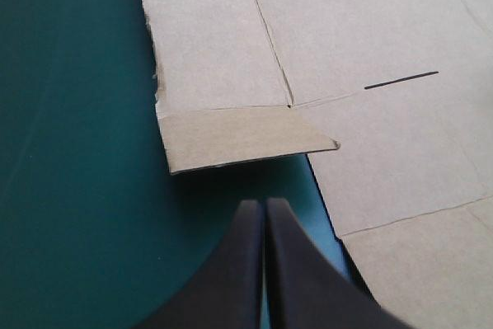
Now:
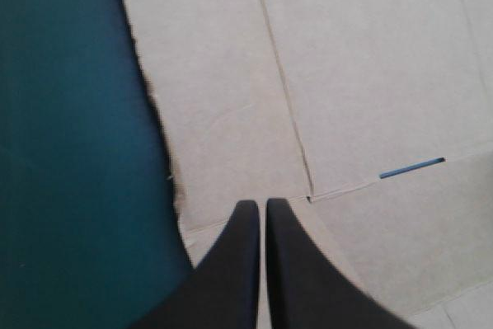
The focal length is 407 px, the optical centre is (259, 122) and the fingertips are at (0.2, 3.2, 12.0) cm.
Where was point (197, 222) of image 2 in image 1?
[173, 106]
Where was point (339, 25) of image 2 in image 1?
out of view
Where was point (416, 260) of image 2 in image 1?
[420, 160]
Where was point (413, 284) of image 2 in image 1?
[420, 183]
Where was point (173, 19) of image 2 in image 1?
out of view
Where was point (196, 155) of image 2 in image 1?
[178, 62]
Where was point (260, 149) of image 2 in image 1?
[239, 65]
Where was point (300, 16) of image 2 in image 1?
out of view
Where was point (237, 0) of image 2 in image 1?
out of view
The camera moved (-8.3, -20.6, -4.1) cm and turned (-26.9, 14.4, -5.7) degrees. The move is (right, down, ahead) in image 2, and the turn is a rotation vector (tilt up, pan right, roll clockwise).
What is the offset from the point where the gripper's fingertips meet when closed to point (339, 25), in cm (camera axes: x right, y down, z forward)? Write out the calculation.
Same point in image 1: out of view, so can't triangulate
Estimated depth: about 31.9 cm
Right of the camera = (x - centre x) * depth / focal length = (339 - 259) * 31.9 / 407 = 6.3 cm
Down from the camera = (y - centre y) * depth / focal length = (25 - 122) * 31.9 / 407 = -7.6 cm
Offset = (right, down, depth) - fingertips = (6.3, -7.6, 31.9) - (0.2, 3.2, 12.0) = (6.1, -10.8, 19.9) cm
Between the fingers? no
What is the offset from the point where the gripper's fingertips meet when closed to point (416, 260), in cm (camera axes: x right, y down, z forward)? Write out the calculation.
Same point in image 1: (420, 160)
Lens distortion: small
Corrected for the turn = (420, 160) rotated by (26.9, -14.4, 5.7) degrees = (320, -24)
Parallax in y = -24 - 260 = -284 px
Pixels from centre = -24 - 122 = -146 px
Depth = (focal length * move down - pixels from centre * move ahead) / parallax = (407 * (-20.6) - (-146) * (-4.1)) / (-284) = (-8384.2 - 598.6) / (-284) = -8982.8 / (-284) = 31.6 cm
Right of the camera = (x - centre x) * depth / focal length = (416 - 259) * 31.6 / 407 = 12.2 cm
Down from the camera = (y - centre y) * depth / focal length = (260 - 122) * 31.6 / 407 = 10.7 cm
Offset = (right, down, depth) - fingertips = (12.2, 10.7, 31.6) - (0.2, 3.2, 12.0) = (12.0, 7.5, 19.6) cm
Between the fingers? no
